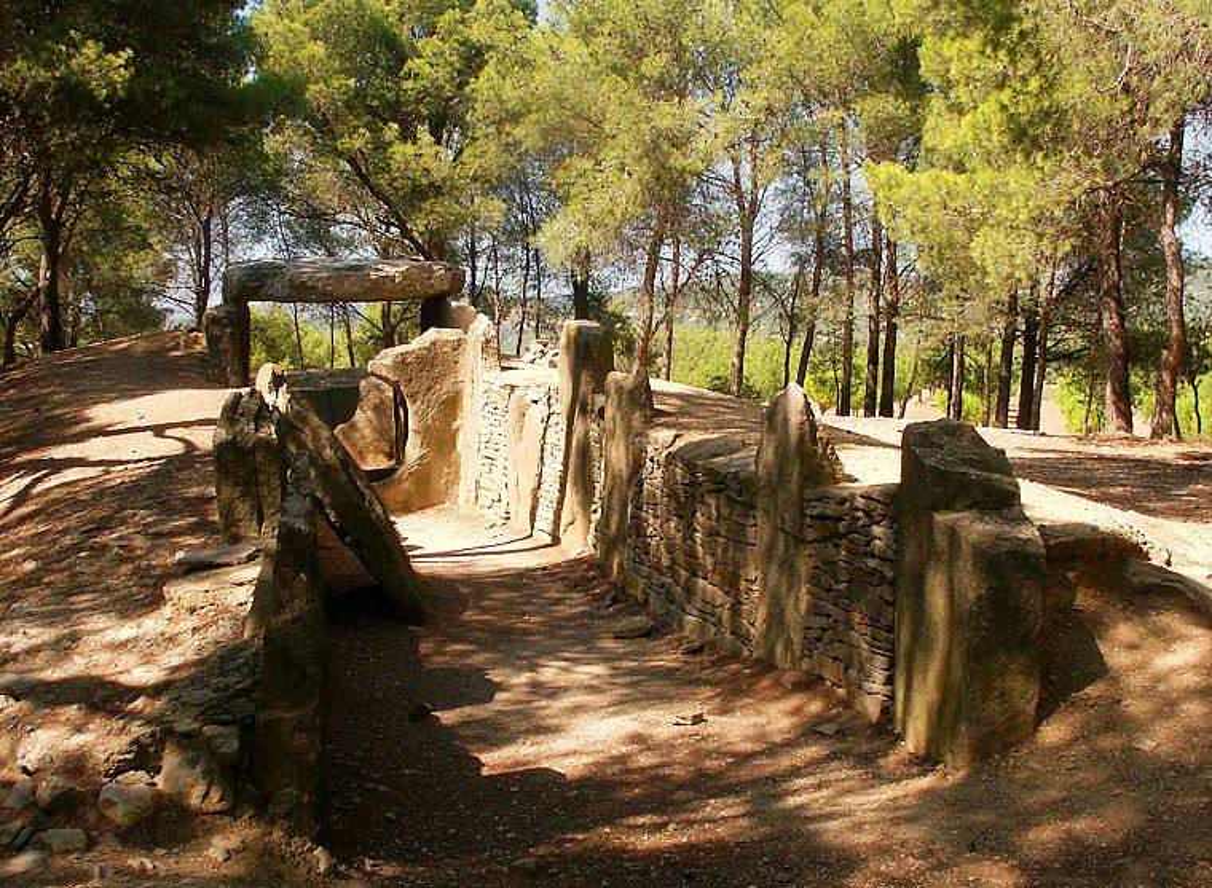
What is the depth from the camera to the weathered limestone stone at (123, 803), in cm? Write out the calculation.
Opposite edges: (97, 805), (156, 805)
True span across the view ≈ 23.5 cm
Span in pixels = 156 - 97 = 59 px
Focal length ≈ 1120 px
Depth = focal length × true span / span in pixels = 1120 × 23.5 / 59 = 446.1 cm
